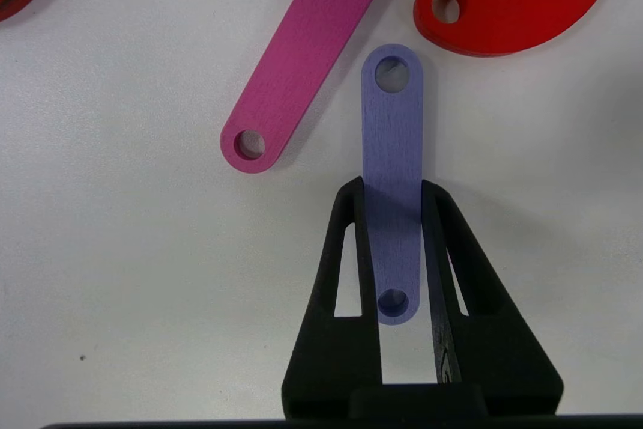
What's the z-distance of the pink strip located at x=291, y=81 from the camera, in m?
0.094m.
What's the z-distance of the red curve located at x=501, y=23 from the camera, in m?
0.093m.
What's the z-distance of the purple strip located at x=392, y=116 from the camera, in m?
0.099m.
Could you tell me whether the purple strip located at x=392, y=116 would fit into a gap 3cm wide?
Yes.
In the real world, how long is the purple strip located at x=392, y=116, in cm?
8.0cm.
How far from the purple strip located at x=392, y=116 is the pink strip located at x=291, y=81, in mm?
26mm.
